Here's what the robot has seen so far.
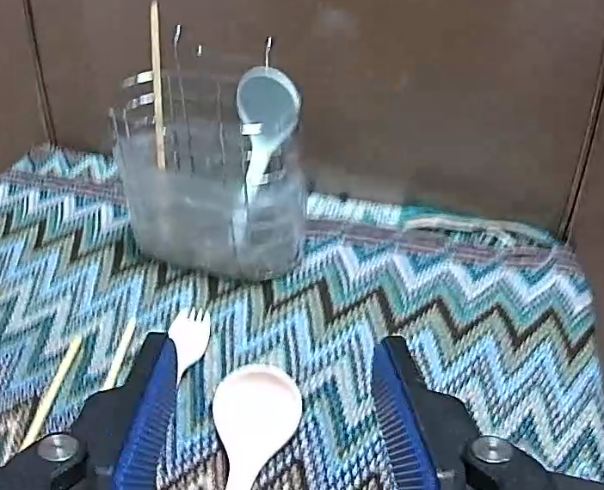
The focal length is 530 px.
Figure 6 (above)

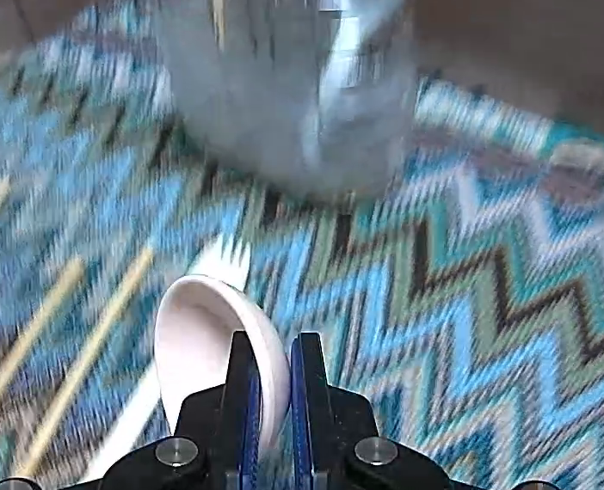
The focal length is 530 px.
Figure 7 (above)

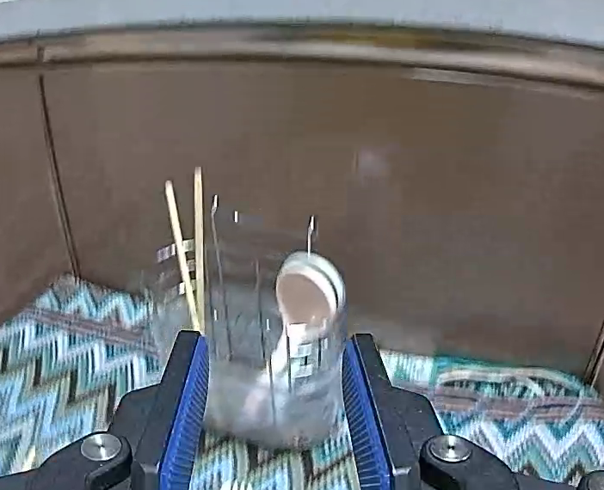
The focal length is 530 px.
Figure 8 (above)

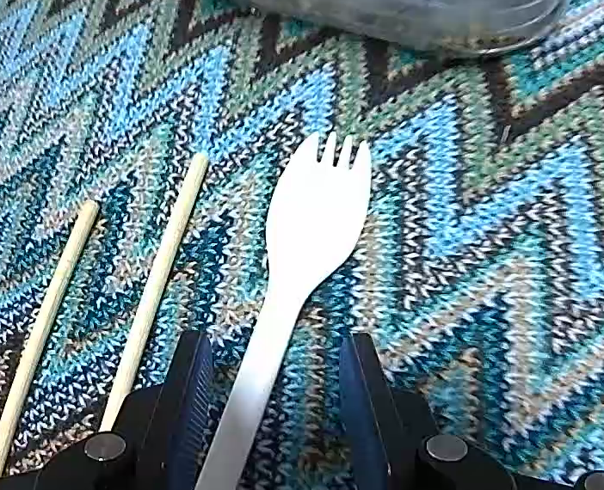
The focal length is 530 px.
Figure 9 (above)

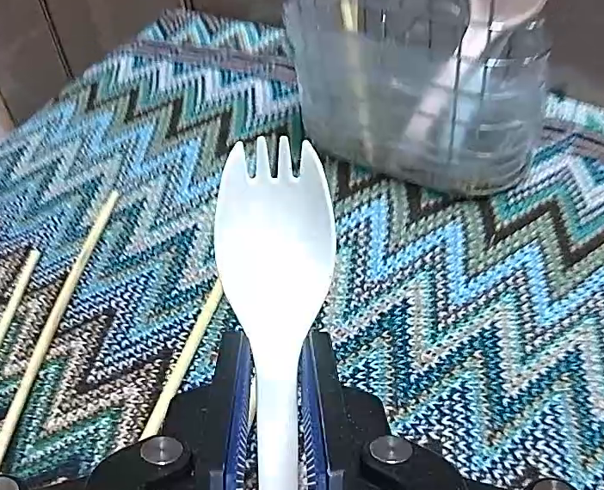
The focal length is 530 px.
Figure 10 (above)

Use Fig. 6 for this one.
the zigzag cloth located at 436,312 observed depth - 37.3 centimetres
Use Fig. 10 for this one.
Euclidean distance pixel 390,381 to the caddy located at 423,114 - 13.1 centimetres
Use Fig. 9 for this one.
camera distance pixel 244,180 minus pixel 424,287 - 2.5 centimetres
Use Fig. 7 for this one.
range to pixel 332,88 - 22.9 centimetres
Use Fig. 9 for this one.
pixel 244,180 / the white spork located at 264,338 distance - 5.2 centimetres
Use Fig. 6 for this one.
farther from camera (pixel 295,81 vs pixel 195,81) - pixel 295,81
